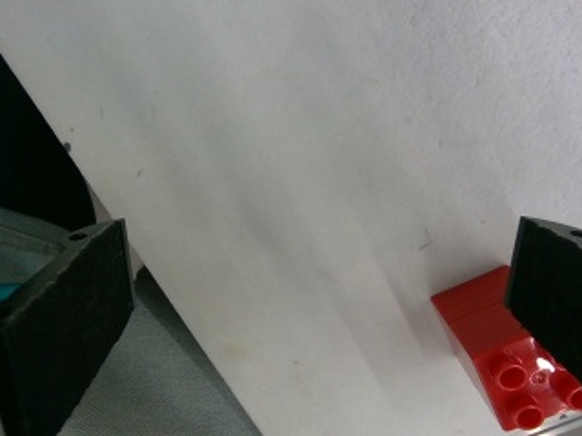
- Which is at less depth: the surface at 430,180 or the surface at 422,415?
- The surface at 430,180.
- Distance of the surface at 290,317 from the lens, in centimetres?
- 15.6 centimeters.
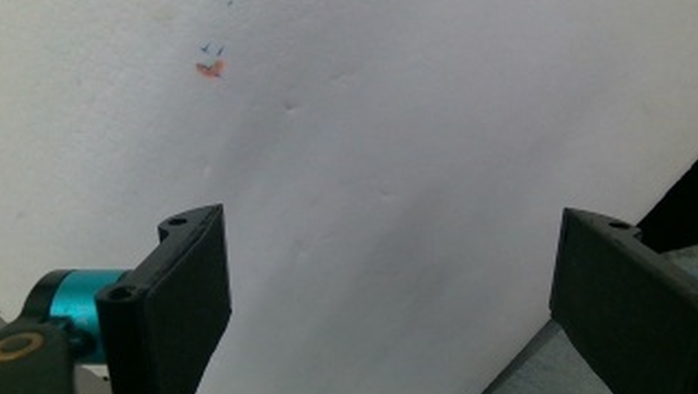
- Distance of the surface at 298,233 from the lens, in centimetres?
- 17.0 centimeters.
